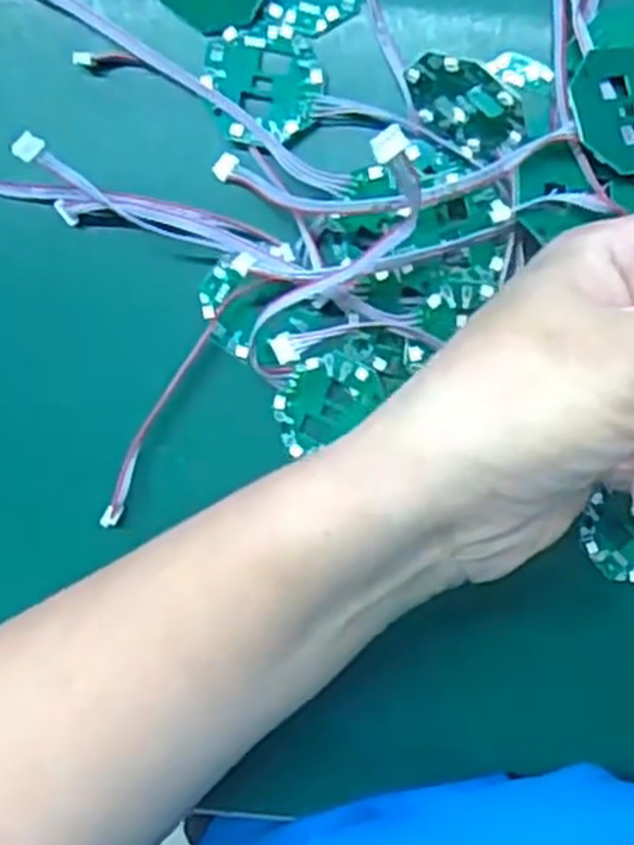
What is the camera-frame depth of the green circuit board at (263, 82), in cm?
25.7
